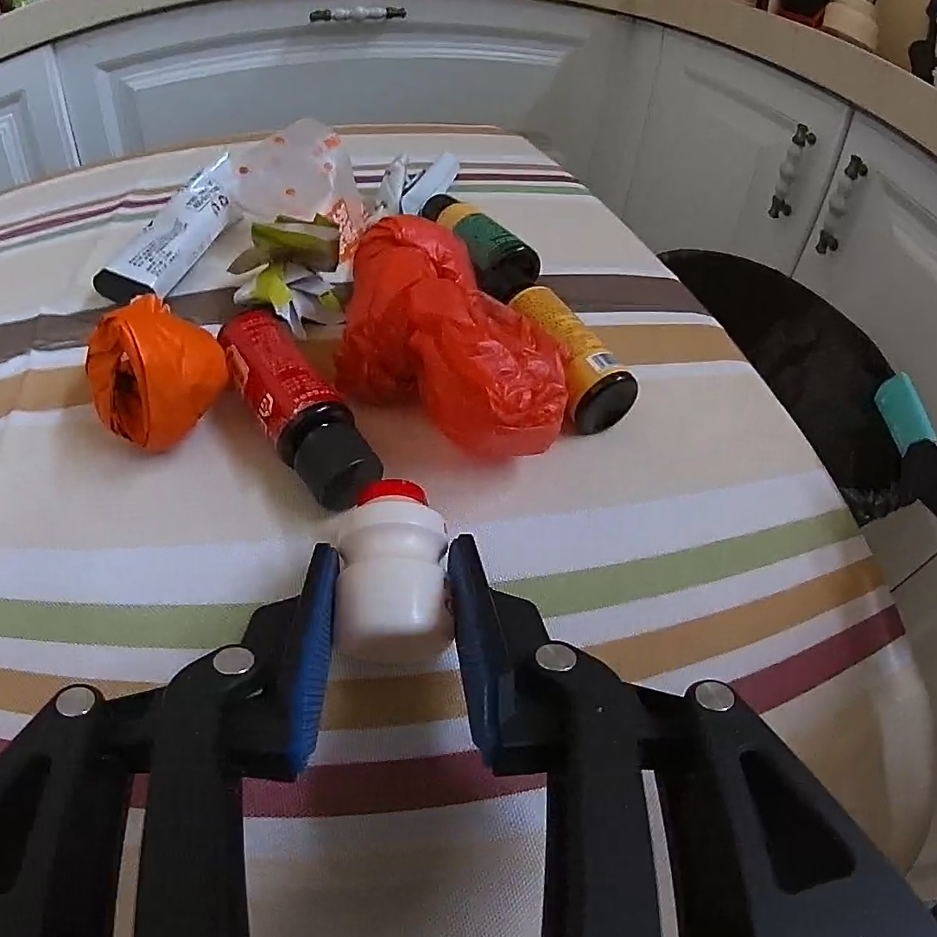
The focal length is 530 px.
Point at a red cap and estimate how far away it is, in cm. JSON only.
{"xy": [387, 489], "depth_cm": 12.4}
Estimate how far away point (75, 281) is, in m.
0.22
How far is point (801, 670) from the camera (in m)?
0.10
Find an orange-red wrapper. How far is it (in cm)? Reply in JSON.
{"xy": [157, 372], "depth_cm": 12.8}
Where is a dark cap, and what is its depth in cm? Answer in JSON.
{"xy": [334, 461], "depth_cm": 13.1}
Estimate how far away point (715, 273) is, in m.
0.40
